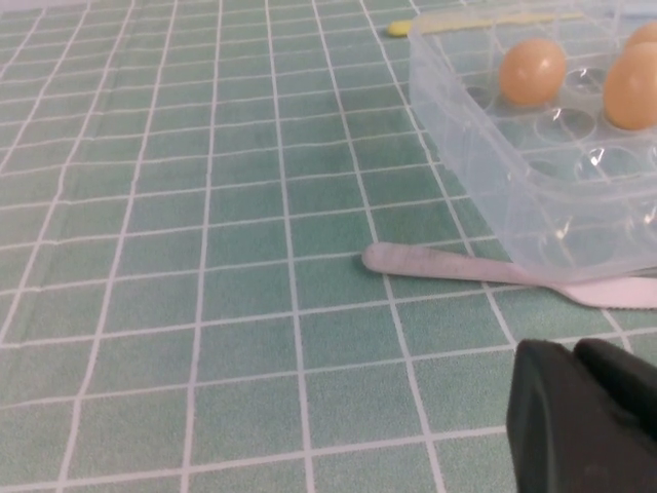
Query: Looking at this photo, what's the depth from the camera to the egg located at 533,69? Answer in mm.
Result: Roughly 418 millimetres.
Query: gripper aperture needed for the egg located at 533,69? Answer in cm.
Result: Approximately 4 centimetres.
